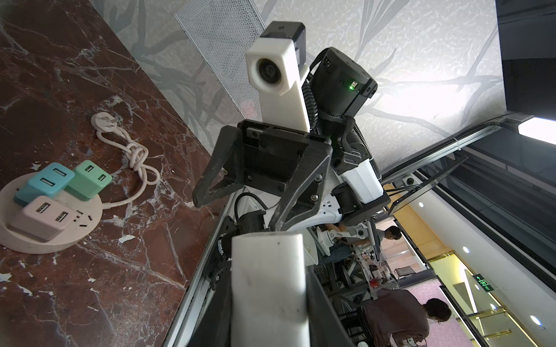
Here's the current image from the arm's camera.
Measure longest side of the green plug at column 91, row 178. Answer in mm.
About 52 mm.
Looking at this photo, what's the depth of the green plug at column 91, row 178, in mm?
About 274 mm.
